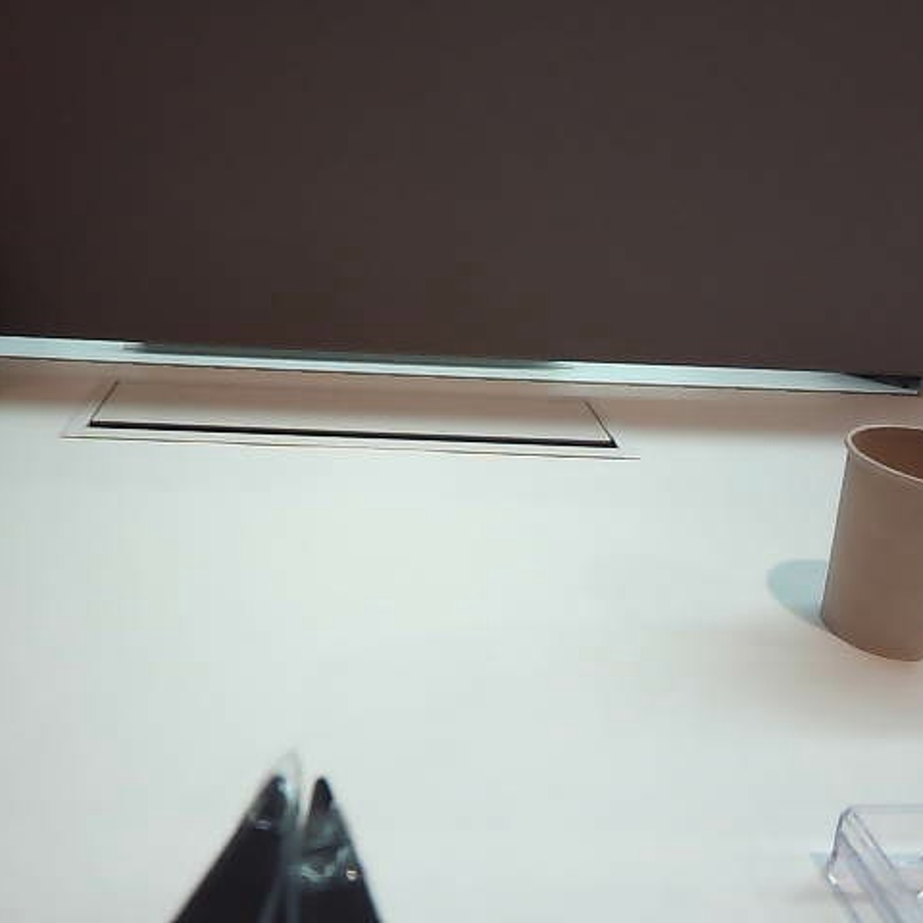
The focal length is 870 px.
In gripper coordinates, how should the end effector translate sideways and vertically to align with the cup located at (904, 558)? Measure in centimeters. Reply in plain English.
Aligning the claw with the cup located at (904, 558) in the gripper's frame takes 23.6 centimeters to the right and 14.3 centimeters down.
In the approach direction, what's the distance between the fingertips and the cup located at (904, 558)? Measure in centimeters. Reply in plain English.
Moving straight along its axis, the tool tip reaches the level of the cup located at (904, 558) after 25.3 centimeters.
